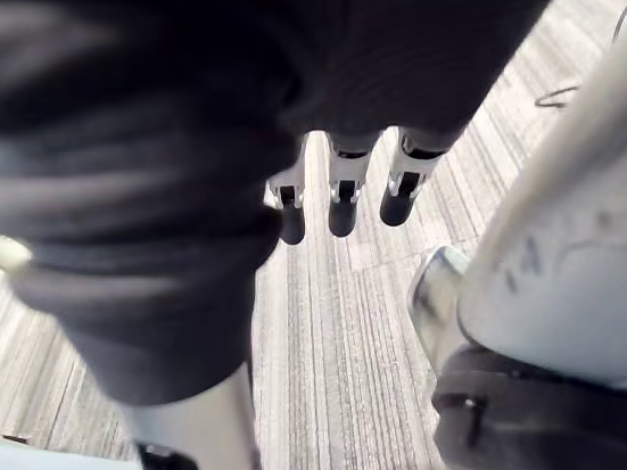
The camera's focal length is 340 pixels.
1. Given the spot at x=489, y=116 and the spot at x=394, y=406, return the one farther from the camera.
The more distant is the spot at x=489, y=116.
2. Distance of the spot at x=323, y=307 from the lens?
Maybe 0.522 meters.
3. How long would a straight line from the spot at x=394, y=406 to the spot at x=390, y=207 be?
My estimate is 0.313 meters.
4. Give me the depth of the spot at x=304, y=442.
Roughly 0.421 meters from the viewpoint.
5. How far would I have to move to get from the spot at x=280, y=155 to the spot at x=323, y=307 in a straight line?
Close to 0.483 meters.
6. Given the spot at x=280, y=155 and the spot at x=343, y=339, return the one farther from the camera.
The spot at x=343, y=339 lies farther out.
